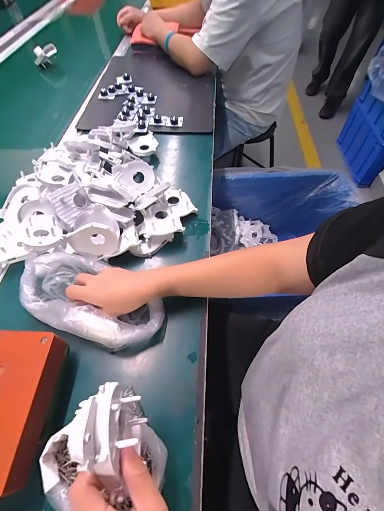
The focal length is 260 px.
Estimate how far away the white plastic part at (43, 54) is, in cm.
87.3
